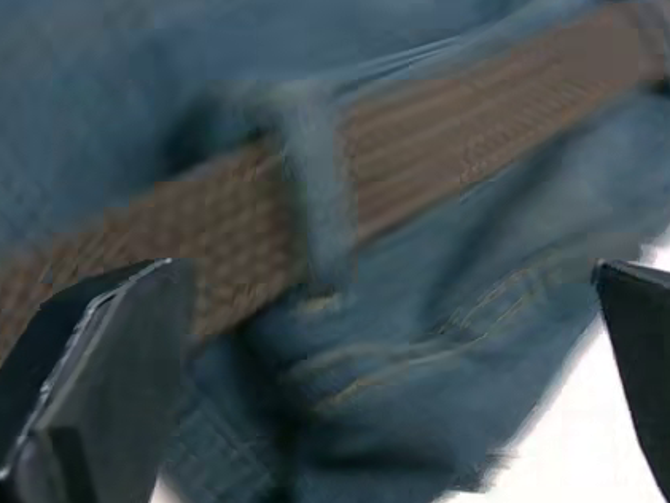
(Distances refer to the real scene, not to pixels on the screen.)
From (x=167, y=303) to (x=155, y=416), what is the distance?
0.050 ft

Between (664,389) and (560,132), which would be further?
(560,132)

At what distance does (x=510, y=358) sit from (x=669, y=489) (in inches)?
2.92

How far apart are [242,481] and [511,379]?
0.226 feet

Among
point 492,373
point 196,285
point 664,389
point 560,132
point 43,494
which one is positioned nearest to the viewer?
point 43,494

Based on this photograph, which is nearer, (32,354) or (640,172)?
(32,354)

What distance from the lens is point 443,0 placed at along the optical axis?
0.730 ft

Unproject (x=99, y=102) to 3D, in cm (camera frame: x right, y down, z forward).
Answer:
(-5.6, -3.5, 15.1)

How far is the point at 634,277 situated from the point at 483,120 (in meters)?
0.090

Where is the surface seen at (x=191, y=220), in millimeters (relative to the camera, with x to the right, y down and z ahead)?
(-26, -6, 117)

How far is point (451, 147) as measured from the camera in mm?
159

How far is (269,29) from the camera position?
0.182 meters

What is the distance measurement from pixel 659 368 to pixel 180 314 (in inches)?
2.65

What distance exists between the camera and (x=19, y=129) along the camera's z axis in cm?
14.2

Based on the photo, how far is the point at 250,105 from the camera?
0.138 metres

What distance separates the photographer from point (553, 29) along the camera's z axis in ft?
0.694

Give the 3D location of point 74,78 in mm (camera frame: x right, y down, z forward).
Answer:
(-62, -41, 151)

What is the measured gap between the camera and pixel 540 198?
17.9 cm

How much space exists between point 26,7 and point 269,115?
0.071 meters

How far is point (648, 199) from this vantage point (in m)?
0.212

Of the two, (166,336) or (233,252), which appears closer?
(166,336)

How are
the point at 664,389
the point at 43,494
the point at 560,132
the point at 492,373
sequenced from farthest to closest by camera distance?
the point at 560,132 → the point at 492,373 → the point at 664,389 → the point at 43,494

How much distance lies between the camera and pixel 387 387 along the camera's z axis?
0.129 metres
